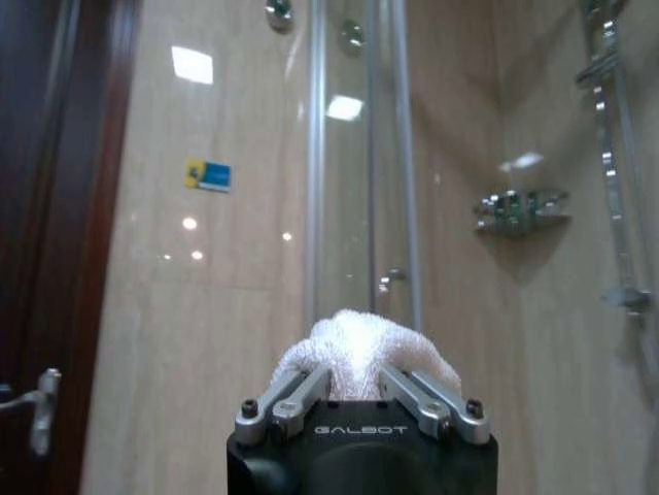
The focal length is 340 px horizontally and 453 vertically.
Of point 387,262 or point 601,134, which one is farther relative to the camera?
point 601,134

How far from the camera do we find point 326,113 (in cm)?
105.2

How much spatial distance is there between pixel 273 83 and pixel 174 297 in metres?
0.57

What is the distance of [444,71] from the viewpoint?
1.33m

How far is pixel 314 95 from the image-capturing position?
42.31 inches

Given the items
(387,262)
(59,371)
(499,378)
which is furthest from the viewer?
(499,378)

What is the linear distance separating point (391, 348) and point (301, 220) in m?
0.83

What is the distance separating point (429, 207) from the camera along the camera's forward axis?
118.4cm

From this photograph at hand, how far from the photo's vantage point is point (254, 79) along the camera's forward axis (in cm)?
104.1

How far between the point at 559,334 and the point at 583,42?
0.72m

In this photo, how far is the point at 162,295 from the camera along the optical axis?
83.9cm

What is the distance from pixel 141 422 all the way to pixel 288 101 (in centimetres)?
77.7

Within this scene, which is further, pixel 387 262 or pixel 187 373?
pixel 187 373

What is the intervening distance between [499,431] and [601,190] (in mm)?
642

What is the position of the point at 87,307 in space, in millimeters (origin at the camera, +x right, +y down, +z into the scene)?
(-570, 93, 770)

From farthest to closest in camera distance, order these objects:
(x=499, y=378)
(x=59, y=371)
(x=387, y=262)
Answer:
(x=499, y=378), (x=59, y=371), (x=387, y=262)

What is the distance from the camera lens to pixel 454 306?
114.3 cm

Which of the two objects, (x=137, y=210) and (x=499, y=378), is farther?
(x=499, y=378)

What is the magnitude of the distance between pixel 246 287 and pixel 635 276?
3.456 ft

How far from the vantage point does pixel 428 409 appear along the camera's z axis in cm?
13.5

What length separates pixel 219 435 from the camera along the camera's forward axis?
82.4cm

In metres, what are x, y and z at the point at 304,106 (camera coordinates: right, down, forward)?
(-0.096, -0.354, 1.078)

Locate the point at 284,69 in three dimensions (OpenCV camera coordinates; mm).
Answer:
(-159, -445, 1081)
